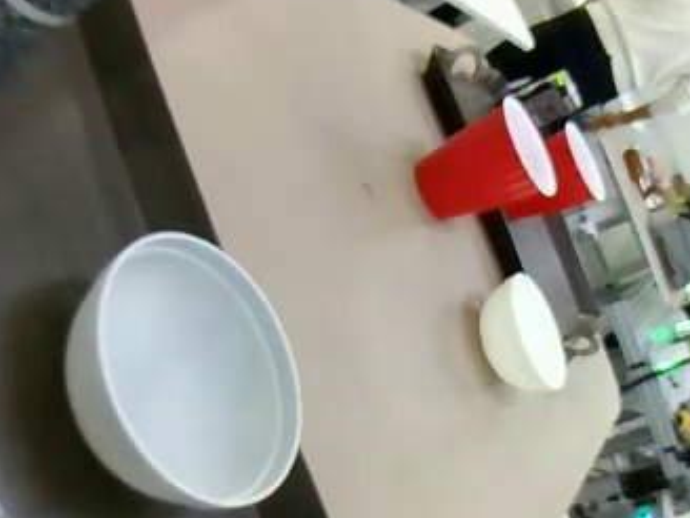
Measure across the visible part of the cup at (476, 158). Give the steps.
Physical size ≈ 7.7 cm
Edges: (459, 133), (507, 204)
Apparent size = sqrt((507 - 459)^2 + (204 - 133)^2) = 86 px
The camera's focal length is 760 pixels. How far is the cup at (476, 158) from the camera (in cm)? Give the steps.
Depth = focal length * physical size / apparent size = 760 * 7.7 / 86 = 68.0 cm
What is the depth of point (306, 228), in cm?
50.1
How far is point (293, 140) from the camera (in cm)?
52.1
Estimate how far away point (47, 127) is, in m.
0.319
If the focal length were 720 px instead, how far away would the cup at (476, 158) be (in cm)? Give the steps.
Depth = focal length * physical size / apparent size = 720 * 7.7 / 86 = 64.5 cm
